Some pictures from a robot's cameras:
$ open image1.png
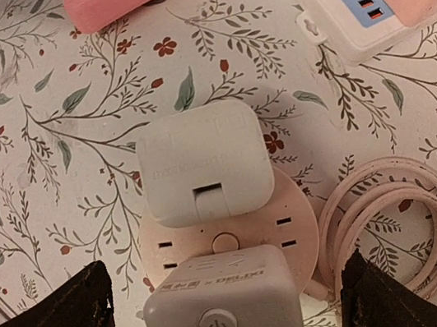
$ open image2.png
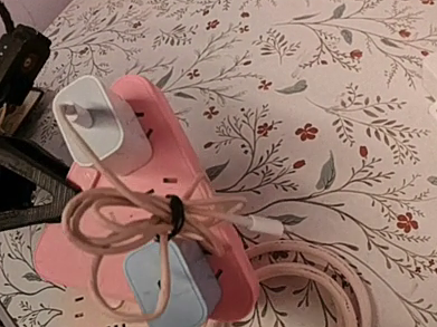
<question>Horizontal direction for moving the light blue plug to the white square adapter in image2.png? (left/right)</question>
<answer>left</answer>
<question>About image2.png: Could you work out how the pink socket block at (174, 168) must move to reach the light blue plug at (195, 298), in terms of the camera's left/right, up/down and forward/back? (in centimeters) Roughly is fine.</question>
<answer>right by 1 cm, then down by 6 cm, then back by 5 cm</answer>
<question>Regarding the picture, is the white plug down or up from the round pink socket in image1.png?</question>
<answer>up</answer>
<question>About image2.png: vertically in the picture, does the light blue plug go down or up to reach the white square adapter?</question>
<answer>up</answer>
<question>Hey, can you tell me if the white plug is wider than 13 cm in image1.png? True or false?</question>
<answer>false</answer>
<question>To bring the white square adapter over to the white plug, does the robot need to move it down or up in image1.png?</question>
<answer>up</answer>
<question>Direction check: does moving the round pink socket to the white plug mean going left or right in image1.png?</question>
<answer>left</answer>
